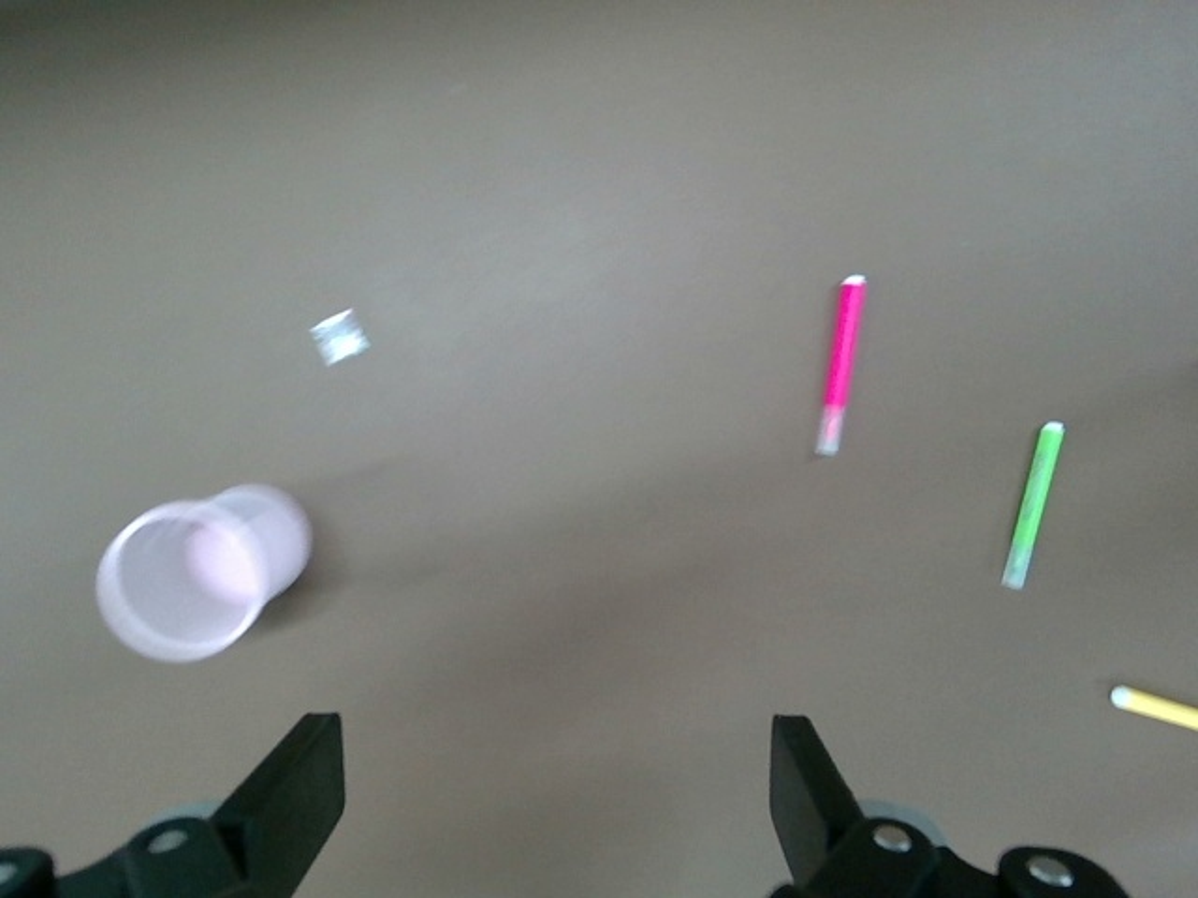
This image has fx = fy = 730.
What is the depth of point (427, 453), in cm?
52.0
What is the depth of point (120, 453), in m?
0.501
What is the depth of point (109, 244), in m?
0.485
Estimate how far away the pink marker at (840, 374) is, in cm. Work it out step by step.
Physical size ≈ 13.5 cm
Endpoints: (828, 456), (856, 275)
Size in pixels = √((856 − 828)² + (456 − 275)²) = 183 px
Depth = focal length × physical size ÷ size in pixels = 730 × 13.5 ÷ 183 = 53.9 cm
